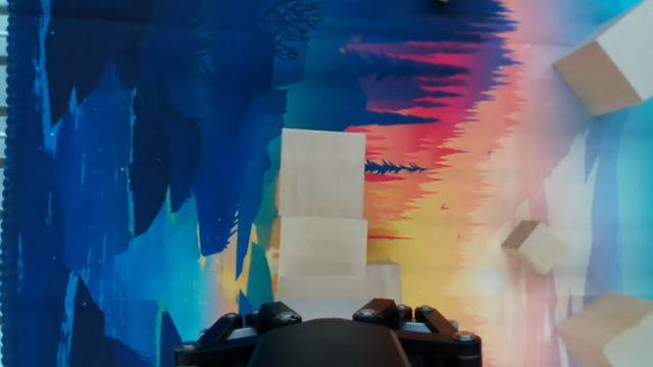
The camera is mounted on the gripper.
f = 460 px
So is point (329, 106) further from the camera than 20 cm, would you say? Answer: Yes.
